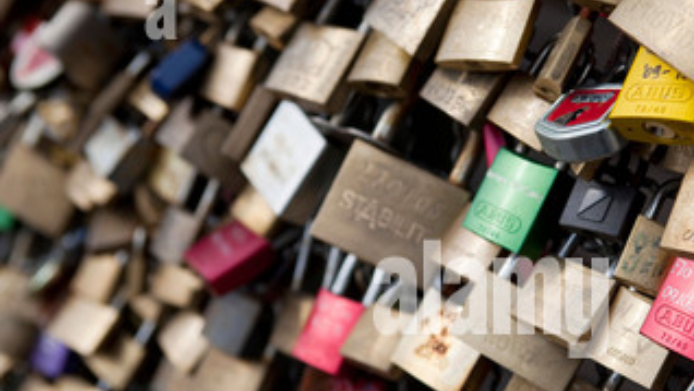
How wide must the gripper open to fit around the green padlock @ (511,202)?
44 mm

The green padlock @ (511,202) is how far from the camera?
690 mm

